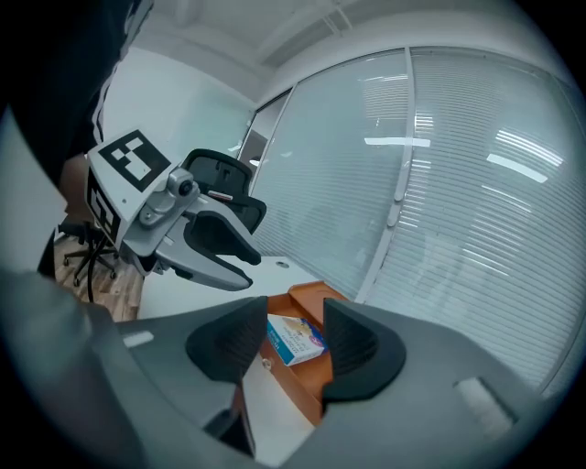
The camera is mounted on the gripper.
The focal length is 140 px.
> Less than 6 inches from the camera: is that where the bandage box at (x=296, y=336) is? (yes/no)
No
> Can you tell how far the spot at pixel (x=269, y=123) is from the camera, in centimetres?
157.6
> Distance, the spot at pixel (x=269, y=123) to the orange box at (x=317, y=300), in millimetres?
2125
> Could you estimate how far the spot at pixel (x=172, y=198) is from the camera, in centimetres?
9.2
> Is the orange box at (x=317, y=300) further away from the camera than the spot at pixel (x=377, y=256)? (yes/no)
No
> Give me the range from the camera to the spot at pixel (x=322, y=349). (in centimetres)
18.8
